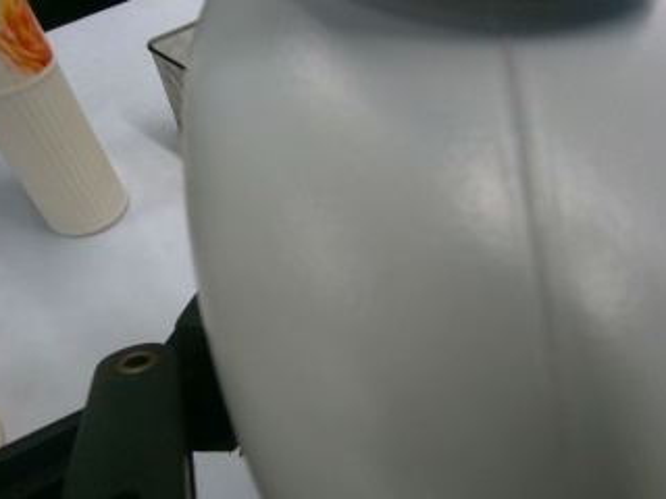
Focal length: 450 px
(1) I'd like the distance from the camera to the point at (136, 100). Give it in centimeters. Answer in a sentence.
Solution: From the look of it, the point at (136, 100) is 41.7 centimeters from the camera.
(2) What's the length of the vector from the point at (32, 275) to the point at (136, 100)? Give it in centimeters. Answer in a sentence.
Solution: The direct distance between the point at (32, 275) and the point at (136, 100) works out to 19.2 centimeters.
(3) Say the depth of the point at (111, 82). Give it in centimeters. Answer in a sentence.
Solution: The photo places the point at (111, 82) at a depth of 43.5 centimeters.
(4) Between the point at (155, 314) and the point at (55, 206), how far is it? Give it in centimeters. Answer in a sentence.
Solution: The distance from the point at (55, 206) to the point at (155, 314) is 9.8 centimeters.
